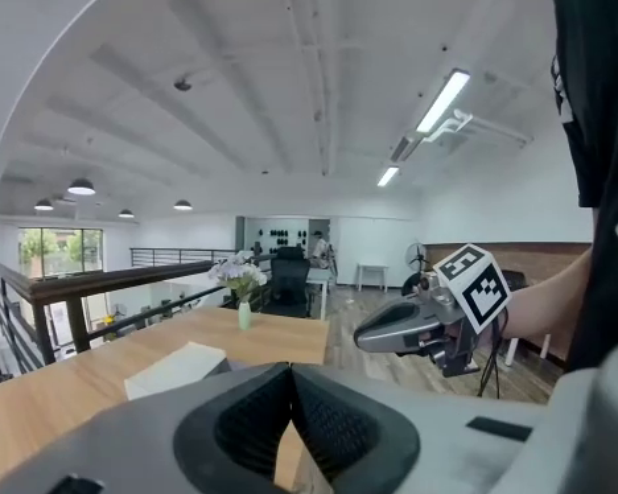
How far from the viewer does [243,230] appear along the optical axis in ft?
19.426

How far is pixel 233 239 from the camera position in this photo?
5.661 meters

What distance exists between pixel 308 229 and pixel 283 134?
2705mm

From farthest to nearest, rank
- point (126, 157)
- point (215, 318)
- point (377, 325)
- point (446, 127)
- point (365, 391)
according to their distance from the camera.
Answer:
1. point (126, 157)
2. point (446, 127)
3. point (215, 318)
4. point (377, 325)
5. point (365, 391)

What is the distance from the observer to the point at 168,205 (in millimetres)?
5633

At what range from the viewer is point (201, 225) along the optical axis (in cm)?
563.9

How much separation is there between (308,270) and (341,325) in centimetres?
114.6

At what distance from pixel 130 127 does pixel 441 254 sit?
734.6cm

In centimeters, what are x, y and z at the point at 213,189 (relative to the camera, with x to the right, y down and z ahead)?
(-293.7, -184.3, 574.0)

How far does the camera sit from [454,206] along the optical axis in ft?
12.965

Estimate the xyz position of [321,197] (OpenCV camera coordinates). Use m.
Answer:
(0.370, -1.438, 5.767)

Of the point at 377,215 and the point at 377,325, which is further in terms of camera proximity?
the point at 377,215

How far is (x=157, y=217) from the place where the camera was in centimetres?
556.7

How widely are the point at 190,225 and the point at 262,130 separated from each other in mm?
3747

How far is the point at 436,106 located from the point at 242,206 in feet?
17.030

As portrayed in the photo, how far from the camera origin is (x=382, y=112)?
3038 mm

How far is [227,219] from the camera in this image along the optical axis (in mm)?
5695

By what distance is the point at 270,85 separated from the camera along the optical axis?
2583mm

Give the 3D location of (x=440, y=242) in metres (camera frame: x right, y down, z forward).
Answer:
(3.162, -0.159, 4.438)

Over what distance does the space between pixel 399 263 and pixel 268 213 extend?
4.009 m

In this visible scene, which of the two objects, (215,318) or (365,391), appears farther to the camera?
(215,318)

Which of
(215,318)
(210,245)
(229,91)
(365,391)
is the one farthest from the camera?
(210,245)

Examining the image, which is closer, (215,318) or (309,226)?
(215,318)
